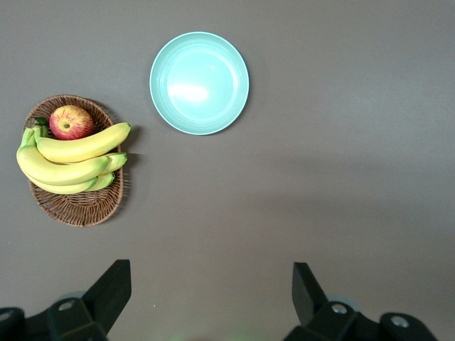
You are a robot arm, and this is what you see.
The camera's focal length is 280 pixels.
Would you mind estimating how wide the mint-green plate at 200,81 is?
My estimate is 196 millimetres.
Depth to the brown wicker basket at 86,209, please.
About 609 millimetres.
